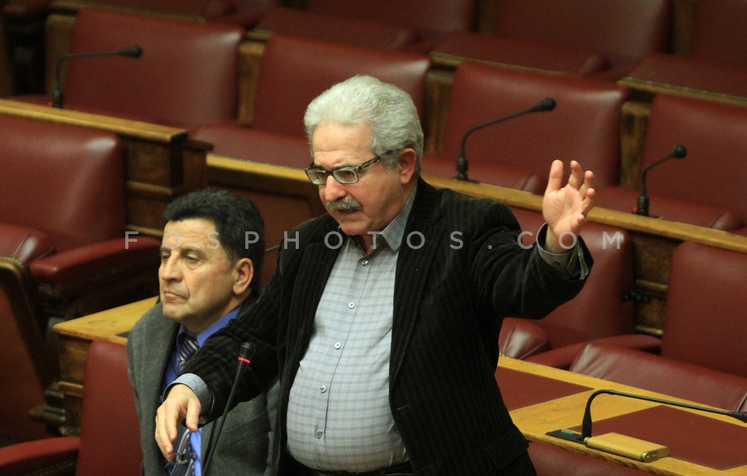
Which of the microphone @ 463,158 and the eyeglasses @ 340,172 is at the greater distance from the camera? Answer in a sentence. For the microphone @ 463,158 versus the eyeglasses @ 340,172, the deeper object is the microphone.
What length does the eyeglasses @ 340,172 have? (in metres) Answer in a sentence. Tip to tip, the eyeglasses @ 340,172 measures about 0.149m.
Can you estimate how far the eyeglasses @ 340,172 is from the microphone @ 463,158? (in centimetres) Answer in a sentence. The straight-line distance between the microphone @ 463,158 and the eyeglasses @ 340,172 is 179.3cm.
